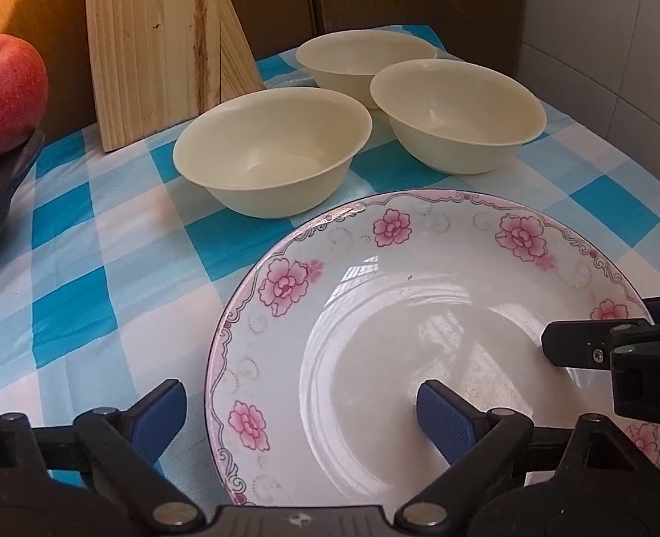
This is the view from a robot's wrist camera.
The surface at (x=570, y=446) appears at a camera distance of 7.5 cm.
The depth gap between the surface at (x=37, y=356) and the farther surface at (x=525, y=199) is 5.6 cm.
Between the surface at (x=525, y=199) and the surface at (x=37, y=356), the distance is 30.6 cm.
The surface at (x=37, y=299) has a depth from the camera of 22.1 cm.
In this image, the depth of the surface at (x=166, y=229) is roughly 25.1 cm.
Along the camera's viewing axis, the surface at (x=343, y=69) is 35.1 cm out.
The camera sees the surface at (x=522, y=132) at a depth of 24.5 cm.
